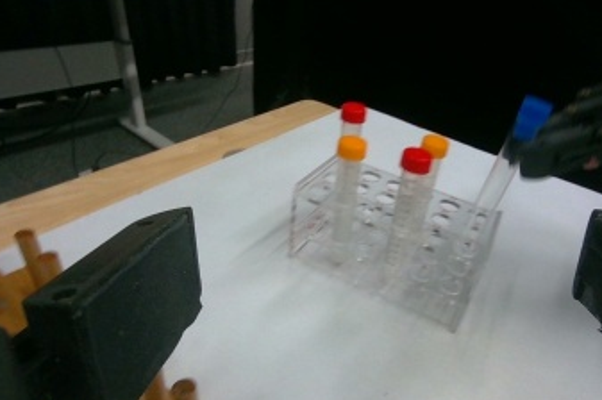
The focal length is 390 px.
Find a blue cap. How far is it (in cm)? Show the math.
Pixel: (535, 109)
Edges: (522, 139), (540, 99)
Size in pixels = √((540 − 522)² + (139 − 99)²) = 44 px
True size ≈ 2.4 cm
Depth = focal length × true size / size in pixels = 390 × 2.4 / 44 = 21.3 cm
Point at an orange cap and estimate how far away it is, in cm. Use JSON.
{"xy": [351, 143], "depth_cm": 27.3}
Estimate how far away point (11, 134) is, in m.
1.594
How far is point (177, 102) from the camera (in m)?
2.086
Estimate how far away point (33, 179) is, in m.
1.391
